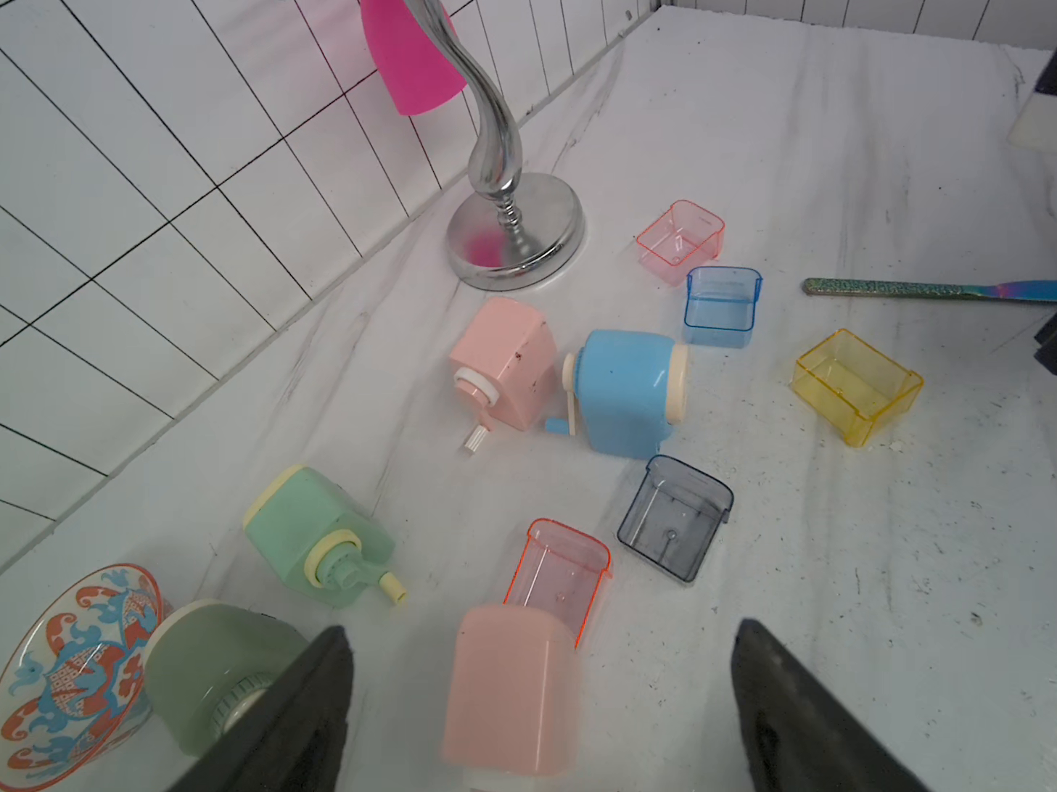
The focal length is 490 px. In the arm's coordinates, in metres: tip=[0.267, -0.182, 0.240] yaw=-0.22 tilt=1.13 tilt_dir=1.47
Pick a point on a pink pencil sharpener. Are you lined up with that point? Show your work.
Pink pencil sharpener: pixel (510, 683)
Spot straight below the gripper: (620, 720)
Gap right in the image ≈ -0.042 m
Gap up in the image ≈ 0.010 m
Image right, in the arm's axes = (cos(yaw), sin(yaw)) = (cos(-0.22), sin(-0.22)) = (0.976, -0.218)
Image up, in the arm's axes = (-sin(yaw), cos(yaw)) = (0.218, 0.976)
Move = gap right * image right + gap up * image up = -0.042 * (0.976, -0.218) + 0.010 * (0.218, 0.976) = (-0.039, 0.019) m
New position = tip + move = (0.267, -0.182) + (-0.039, 0.019) = (0.228, -0.163) m
Length of the move = sqrt((-0.039)^2 + 0.019^2) = 0.043 m
Lined up (within 0.02 m)? 0.043 >= 0.02, so no
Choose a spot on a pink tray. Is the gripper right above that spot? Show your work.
Pink tray: pixel (559, 577)
Spot straight below the gripper: (620, 720)
Gap right in the image ≈ -0.030 m
Gap up in the image ≈ 0.073 m
Image right, in the arm's axes = (cos(yaw), sin(yaw)) = (cos(-0.22), sin(-0.22)) = (0.976, -0.218)
Image up, in the arm's axes = (-sin(yaw), cos(yaw)) = (0.218, 0.976)
Move = gap right * image right + gap up * image up = -0.030 * (0.976, -0.218) + 0.073 * (0.218, 0.976) = (-0.013, 0.078) m
New position = tip + move = (0.267, -0.182) + (-0.013, 0.078) = (0.254, -0.104) m
Length of the move = sqrt((-0.013)^2 + 0.078^2) = 0.079 m
Lined up (within 0.02 m)? 0.079 >= 0.02, so no
